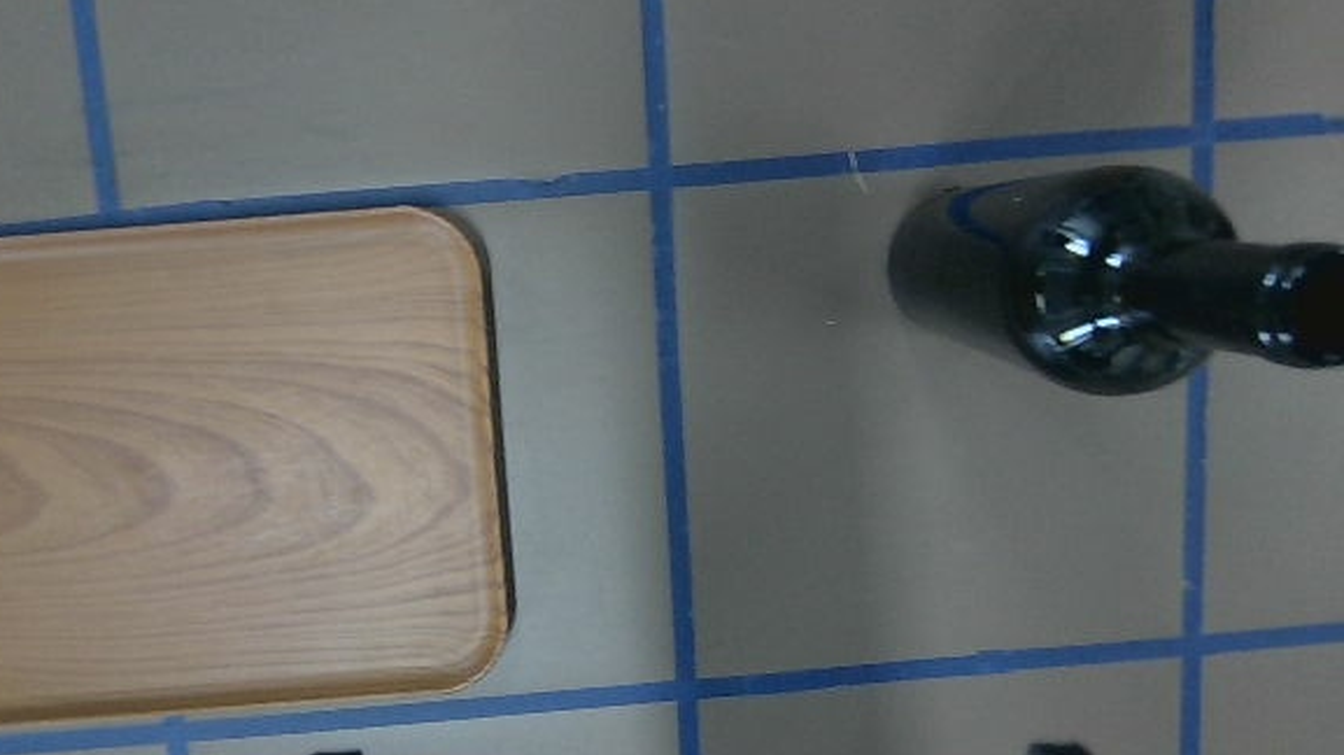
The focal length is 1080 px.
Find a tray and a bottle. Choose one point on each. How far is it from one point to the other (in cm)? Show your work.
Tray: at (175, 467), depth ≈ 49.6 cm
Bottle: at (1107, 278), depth ≈ 32.1 cm
Offset in the image plane ≈ 35.3 cm
Depth offset = 49.6 - 32.1 = 17.5 cm
Distance = √(offset in the image plane² + depth offset²) = √(35.3² + 17.5²) = 39.4 cm
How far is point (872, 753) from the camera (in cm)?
52.5
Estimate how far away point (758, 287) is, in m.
0.49
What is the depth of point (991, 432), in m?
0.50
